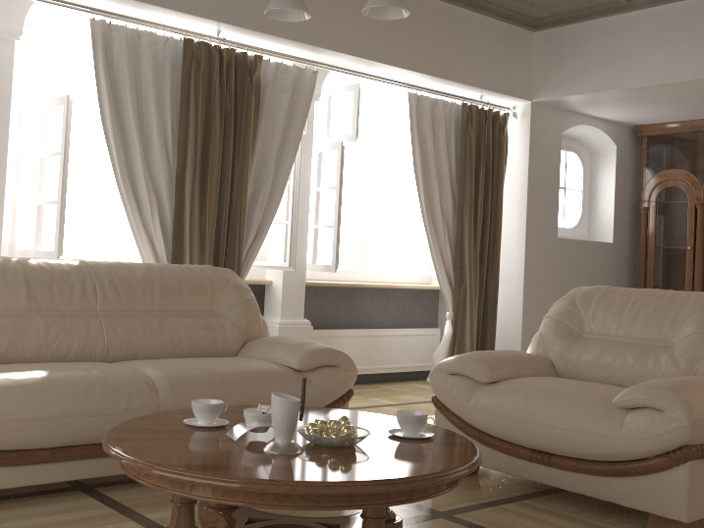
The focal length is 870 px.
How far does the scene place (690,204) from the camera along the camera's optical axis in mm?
7353

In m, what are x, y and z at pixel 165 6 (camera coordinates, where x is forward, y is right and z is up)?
(4.74, -1.03, 1.42)

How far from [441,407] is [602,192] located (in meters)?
4.32

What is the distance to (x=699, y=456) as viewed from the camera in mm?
3172

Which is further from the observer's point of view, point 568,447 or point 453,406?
point 453,406

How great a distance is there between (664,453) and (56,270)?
264 centimetres

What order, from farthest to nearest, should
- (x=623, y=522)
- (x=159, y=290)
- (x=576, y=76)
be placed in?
(x=576, y=76) → (x=159, y=290) → (x=623, y=522)

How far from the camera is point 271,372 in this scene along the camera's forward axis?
386cm

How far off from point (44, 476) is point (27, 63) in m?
2.99

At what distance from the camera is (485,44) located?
6482 mm

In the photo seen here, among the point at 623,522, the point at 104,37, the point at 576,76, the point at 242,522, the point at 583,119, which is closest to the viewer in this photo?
the point at 242,522

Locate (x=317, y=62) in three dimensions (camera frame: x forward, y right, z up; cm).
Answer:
(558, -22, 130)

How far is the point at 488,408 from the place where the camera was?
12.4ft

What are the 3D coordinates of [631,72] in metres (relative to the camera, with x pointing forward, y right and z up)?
(6.19, 2.00, 1.37)

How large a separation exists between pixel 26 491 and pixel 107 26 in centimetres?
256

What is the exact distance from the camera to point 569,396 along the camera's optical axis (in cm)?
356

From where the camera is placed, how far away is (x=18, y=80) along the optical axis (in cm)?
512

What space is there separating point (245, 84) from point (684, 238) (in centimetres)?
417

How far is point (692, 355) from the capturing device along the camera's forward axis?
3.69m

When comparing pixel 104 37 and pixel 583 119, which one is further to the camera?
pixel 583 119

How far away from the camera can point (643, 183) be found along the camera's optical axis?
7.70m

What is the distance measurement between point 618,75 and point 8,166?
4204mm

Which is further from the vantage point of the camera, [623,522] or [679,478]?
[623,522]
